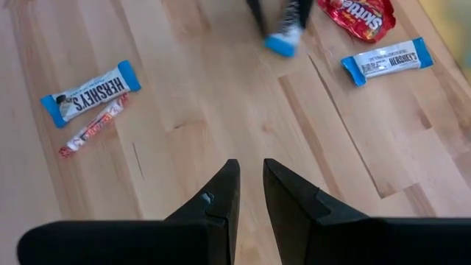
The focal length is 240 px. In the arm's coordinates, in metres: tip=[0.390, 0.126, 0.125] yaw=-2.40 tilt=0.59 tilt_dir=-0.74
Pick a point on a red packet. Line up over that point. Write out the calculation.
Red packet: pixel (363, 15)
Where the gripper would land: (252, 179)
Error right in the picture ≈ 0.127 m
Error up in the picture ≈ 0.180 m
Picture right, in the arm's axes = (cos(yaw), sin(yaw)) = (cos(-2.40), sin(-2.40)) = (-0.737, -0.675)
Picture up, in the arm's axes = (-sin(yaw), cos(yaw)) = (0.675, -0.737)
Move = error right × picture right + error up × picture up = 0.127 × (-0.737, -0.675) + 0.180 × (0.675, -0.737) = (0.028, -0.218) m
Target = tip + move = (0.390, 0.126) + (0.028, -0.218) = (0.418, -0.092) m
Length of the move = √(0.028² + (-0.218)²) = 0.220 m
Lined up already (within 0.02 m)? 0.220 ≥ 0.02, so no
